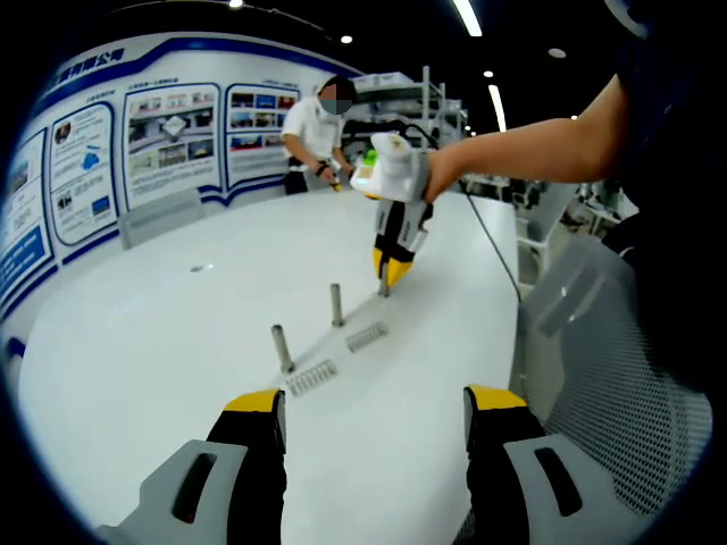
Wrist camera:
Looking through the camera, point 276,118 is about 2.0m away.
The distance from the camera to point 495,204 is 1.2m.
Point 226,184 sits 1.9m from the camera.
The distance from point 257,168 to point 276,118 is 0.6m.
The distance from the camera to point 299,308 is 0.3m.
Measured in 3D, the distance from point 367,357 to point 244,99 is 2.6m.
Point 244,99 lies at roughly 1.6m from the camera.
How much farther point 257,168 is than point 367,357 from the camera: 1.8m.
